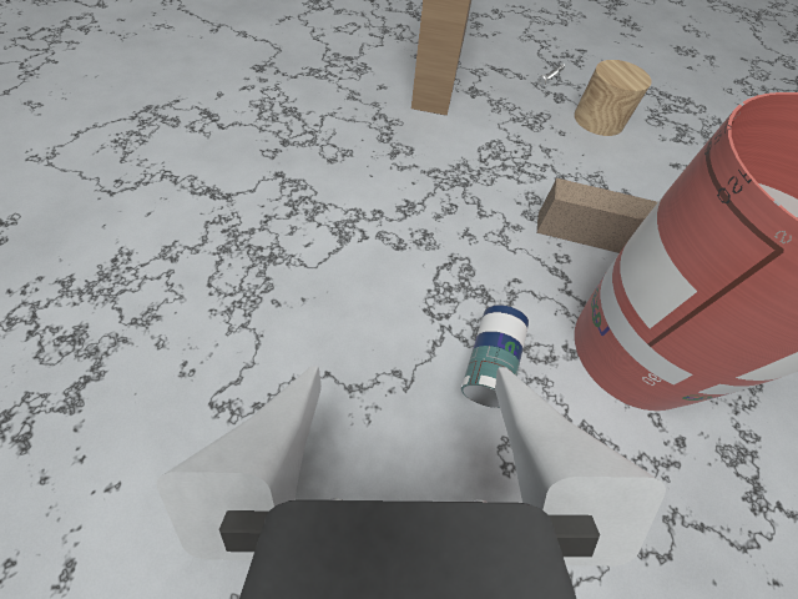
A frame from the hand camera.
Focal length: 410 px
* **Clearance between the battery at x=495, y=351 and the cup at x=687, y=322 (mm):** 31 millimeters
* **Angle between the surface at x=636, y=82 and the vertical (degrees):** 90 deg
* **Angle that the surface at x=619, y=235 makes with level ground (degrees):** 90 deg
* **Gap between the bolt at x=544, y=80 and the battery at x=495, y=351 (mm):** 273 millimeters
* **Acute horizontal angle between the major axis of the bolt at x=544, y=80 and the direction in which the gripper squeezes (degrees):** 48 deg
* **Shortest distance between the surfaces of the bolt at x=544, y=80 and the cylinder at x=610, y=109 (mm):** 39 millimeters
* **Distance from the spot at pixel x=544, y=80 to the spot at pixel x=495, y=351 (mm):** 306 millimeters
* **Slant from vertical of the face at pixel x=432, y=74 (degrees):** 0 deg
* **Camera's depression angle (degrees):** 58 deg
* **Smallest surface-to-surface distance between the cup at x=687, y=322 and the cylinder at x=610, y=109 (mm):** 168 millimeters
